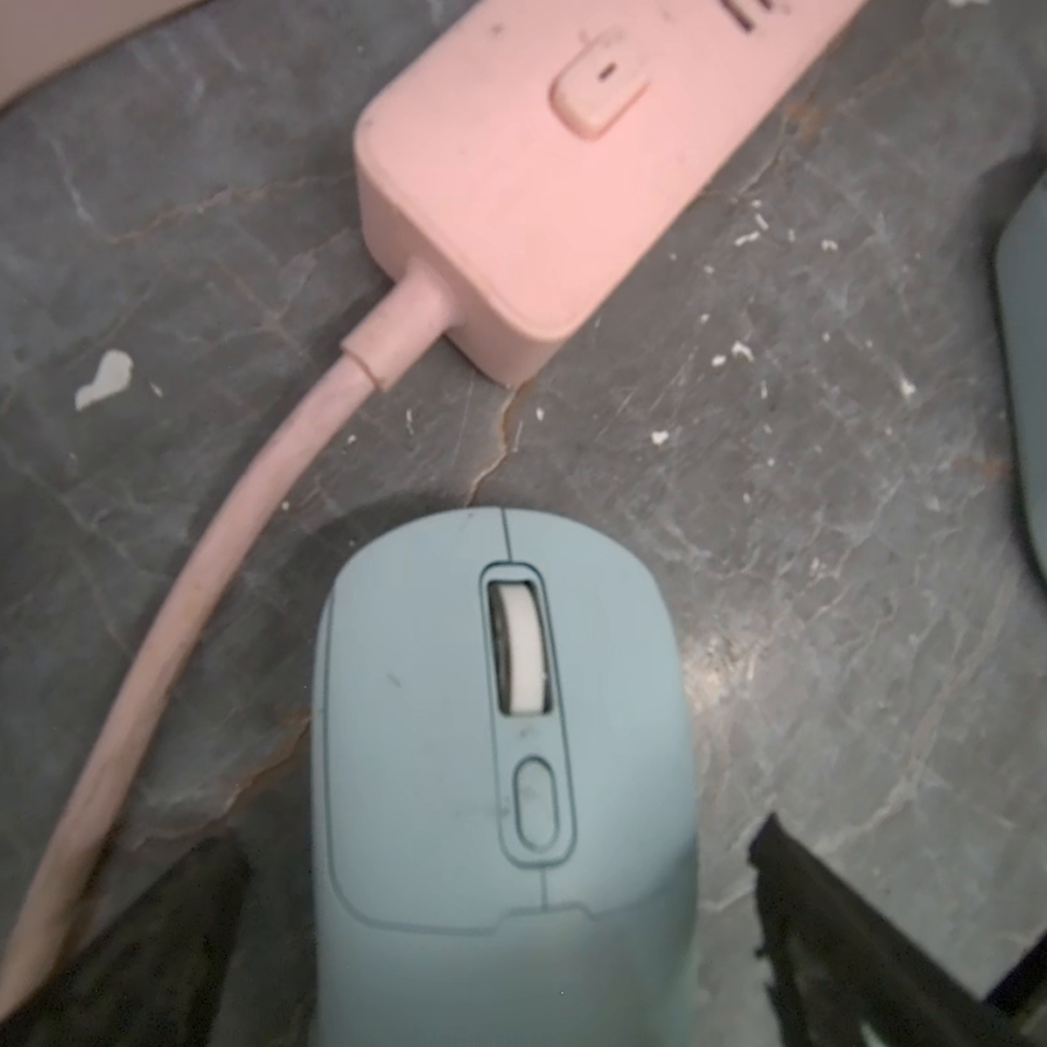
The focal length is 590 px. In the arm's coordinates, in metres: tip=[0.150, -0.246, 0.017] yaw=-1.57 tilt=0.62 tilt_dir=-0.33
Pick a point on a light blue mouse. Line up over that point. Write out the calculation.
Light blue mouse: pixel (502, 771)
Spot straight below the gripper: (492, 860)
Offset right in the image ≈ -0.003 m
Offset up in the image ≈ 0.018 m
Image right, in the arm's axes = (cos(yaw), sin(yaw)) = (cos(-1.57), sin(-1.57)) = (0.001, -1.000)
Image up, in the arm's axes = (-sin(yaw), cos(yaw)) = (1.000, 0.001)
Move = offset right × image right + offset up × image up = -0.003 × (0.001, -1.000) + 0.018 × (1.000, 0.001) = (0.018, 0.003) m
Target = tip + move = (0.150, -0.246) + (0.018, 0.003) = (0.168, -0.243) m
Distance to move = √(0.018² + 0.003²) = 0.018 m
Already lined up (within 0.02 m)? 0.018 < 0.02, so yes
